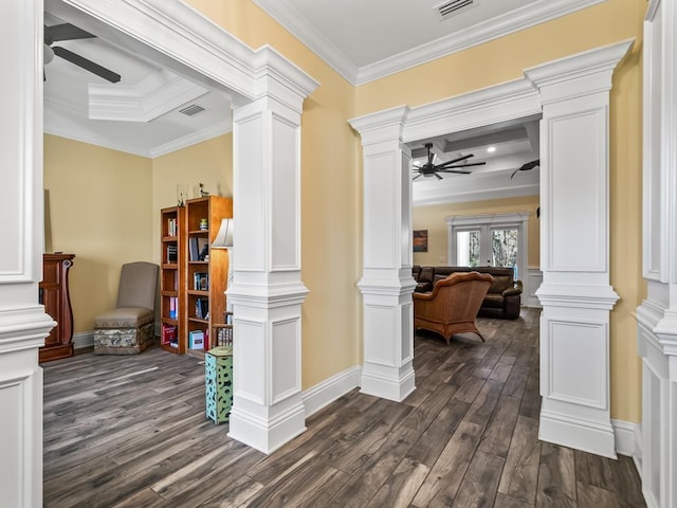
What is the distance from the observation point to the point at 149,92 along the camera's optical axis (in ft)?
12.2

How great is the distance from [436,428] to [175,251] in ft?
12.6

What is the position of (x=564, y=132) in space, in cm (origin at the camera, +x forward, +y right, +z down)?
(210, 146, -78)

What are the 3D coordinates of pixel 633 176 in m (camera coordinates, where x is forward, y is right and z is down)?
(1.97, 1.78, -0.47)

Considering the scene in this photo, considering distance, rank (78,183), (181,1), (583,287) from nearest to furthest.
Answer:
(181,1)
(583,287)
(78,183)

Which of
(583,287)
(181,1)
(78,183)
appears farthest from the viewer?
(78,183)

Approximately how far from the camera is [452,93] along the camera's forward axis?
8.71 feet

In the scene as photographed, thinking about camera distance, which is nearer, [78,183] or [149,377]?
[149,377]

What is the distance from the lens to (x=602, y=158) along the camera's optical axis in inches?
78.5

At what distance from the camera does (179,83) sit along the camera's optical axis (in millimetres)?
3473

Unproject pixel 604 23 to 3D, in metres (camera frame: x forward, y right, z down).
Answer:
(2.09, 1.71, -1.48)

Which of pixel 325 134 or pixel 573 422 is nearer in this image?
pixel 573 422

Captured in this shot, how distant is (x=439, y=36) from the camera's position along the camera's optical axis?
8.52 ft

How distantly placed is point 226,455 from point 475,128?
9.51 feet

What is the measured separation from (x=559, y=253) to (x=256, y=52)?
232 cm

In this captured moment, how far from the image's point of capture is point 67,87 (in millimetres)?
3547

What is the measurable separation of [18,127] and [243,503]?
72.8 inches

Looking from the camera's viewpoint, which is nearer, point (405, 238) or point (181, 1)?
point (181, 1)

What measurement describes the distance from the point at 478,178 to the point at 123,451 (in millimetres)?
8389

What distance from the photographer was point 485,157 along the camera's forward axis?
6.84 m

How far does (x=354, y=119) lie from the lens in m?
2.96

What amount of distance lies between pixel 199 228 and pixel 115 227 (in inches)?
52.9

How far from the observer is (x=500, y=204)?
8.29 meters
